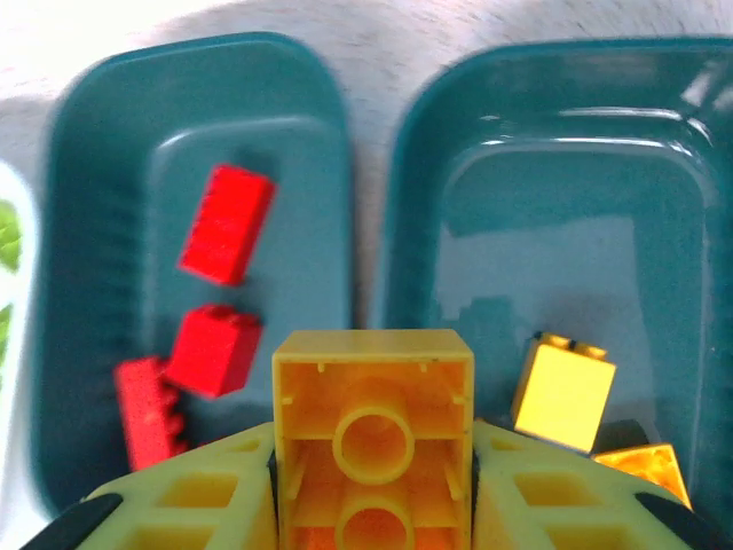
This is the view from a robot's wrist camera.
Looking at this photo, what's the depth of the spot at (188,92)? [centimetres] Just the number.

24.6

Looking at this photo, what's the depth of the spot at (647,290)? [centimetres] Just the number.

21.6

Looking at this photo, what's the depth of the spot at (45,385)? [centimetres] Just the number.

22.3

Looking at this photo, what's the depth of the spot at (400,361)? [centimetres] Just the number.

7.5

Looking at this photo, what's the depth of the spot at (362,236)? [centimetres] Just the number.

25.3

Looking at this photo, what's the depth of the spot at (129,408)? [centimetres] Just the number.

24.1

